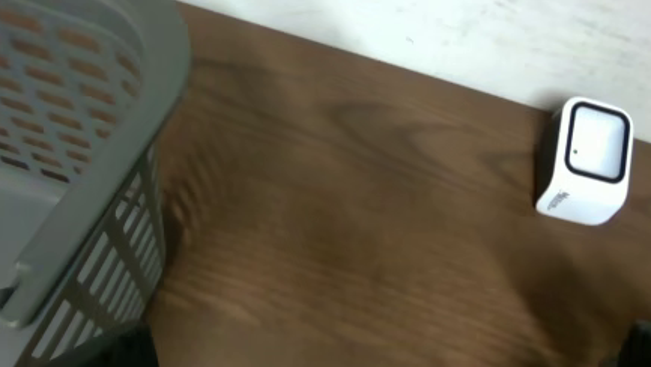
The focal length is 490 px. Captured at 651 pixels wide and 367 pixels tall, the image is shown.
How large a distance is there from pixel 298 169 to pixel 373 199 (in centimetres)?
8.8

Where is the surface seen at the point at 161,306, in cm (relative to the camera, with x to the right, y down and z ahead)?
(-14.4, 10.9, 45.7)

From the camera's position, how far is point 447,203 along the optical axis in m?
0.54

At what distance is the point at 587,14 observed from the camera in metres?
0.49

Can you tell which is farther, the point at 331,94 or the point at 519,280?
the point at 331,94

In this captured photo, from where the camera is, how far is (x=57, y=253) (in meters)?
0.20

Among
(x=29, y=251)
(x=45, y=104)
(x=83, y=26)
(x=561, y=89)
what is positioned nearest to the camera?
(x=29, y=251)

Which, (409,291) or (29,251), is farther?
(409,291)

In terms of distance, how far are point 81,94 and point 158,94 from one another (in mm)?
137

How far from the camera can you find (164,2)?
0.26 metres

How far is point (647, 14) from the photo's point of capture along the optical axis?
46.4 centimetres

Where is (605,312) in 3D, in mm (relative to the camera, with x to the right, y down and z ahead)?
(301, 139, 494)

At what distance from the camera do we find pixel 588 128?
50.7cm

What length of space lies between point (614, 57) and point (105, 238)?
1.763 feet

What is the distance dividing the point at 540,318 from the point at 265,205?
30.7 cm

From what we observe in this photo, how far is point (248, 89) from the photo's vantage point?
580 millimetres

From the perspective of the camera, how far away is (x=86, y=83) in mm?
329

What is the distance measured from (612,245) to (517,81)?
9.02 inches

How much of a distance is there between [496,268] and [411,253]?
9.5 centimetres

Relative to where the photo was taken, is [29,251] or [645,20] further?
[645,20]

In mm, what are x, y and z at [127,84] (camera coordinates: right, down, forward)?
(-124, -63, 325)

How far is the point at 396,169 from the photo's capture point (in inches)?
21.66

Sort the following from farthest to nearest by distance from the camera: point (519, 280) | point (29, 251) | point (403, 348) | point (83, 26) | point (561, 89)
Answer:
point (561, 89) → point (519, 280) → point (403, 348) → point (83, 26) → point (29, 251)
